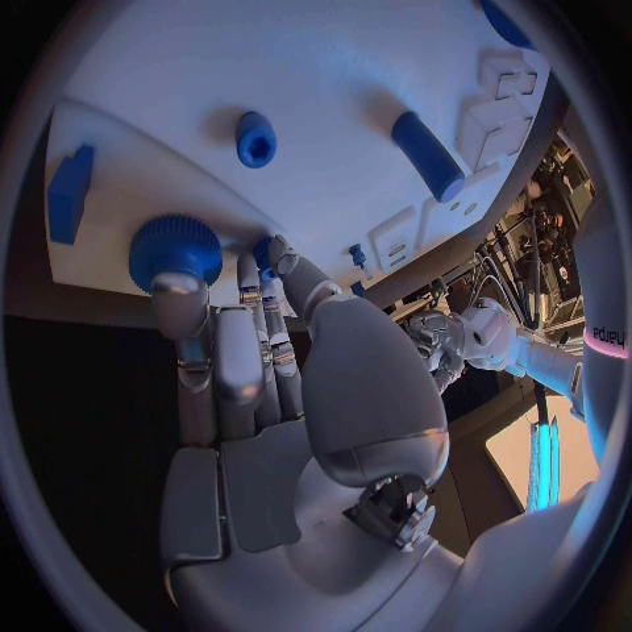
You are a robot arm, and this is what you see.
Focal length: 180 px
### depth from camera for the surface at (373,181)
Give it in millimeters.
roughly 100 millimeters

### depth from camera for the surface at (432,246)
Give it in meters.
roughly 0.253 meters

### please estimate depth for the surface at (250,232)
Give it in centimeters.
roughly 11.1 centimeters

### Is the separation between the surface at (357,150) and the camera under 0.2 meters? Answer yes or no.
yes

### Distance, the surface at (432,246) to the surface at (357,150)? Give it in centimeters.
roughly 25.7 centimeters

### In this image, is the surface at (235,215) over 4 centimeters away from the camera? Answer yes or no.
yes

